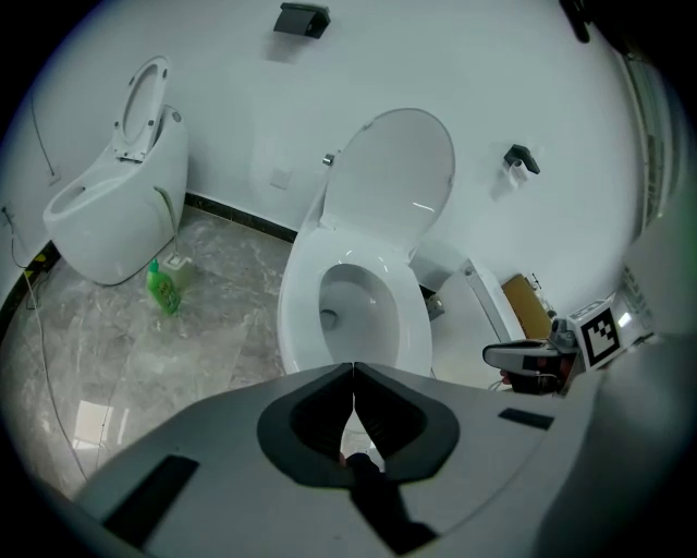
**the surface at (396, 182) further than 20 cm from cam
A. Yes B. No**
A

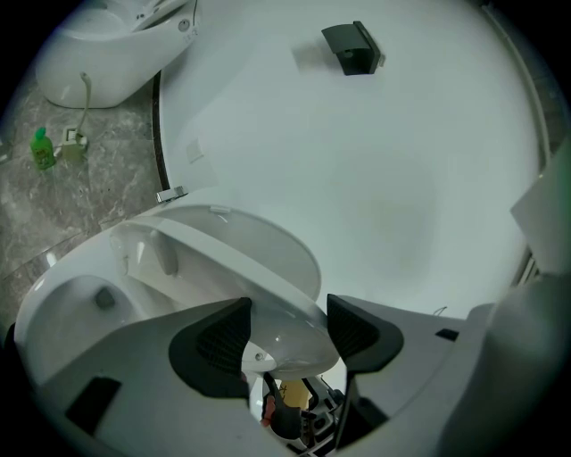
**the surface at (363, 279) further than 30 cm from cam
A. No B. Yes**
B

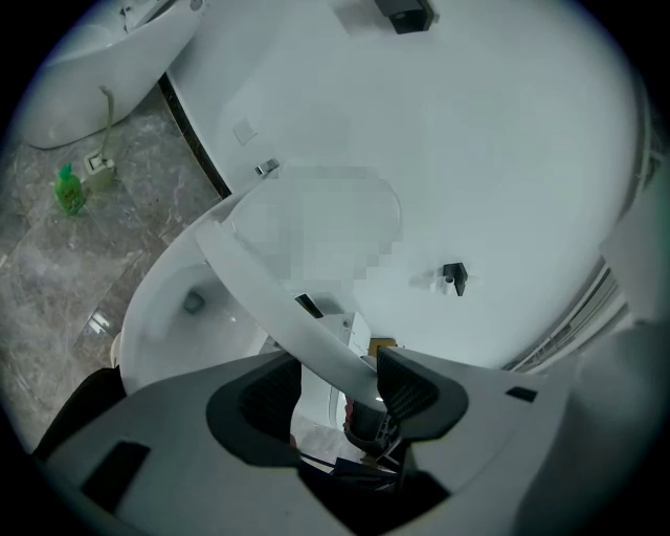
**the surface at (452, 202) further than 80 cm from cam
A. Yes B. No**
B

